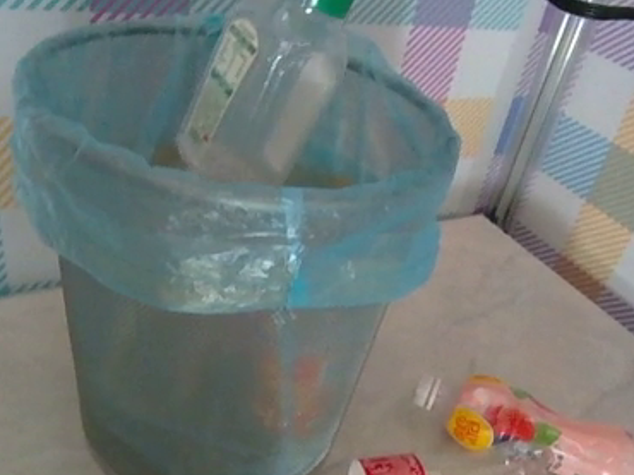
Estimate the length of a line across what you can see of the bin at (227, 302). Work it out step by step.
Physical size ≈ 21.7 cm
Edges: (60, 264), (432, 264)
Size in the image = 432 - 60 = 372 px
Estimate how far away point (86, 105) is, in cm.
45.6
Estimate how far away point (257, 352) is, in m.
0.402
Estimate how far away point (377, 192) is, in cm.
34.8
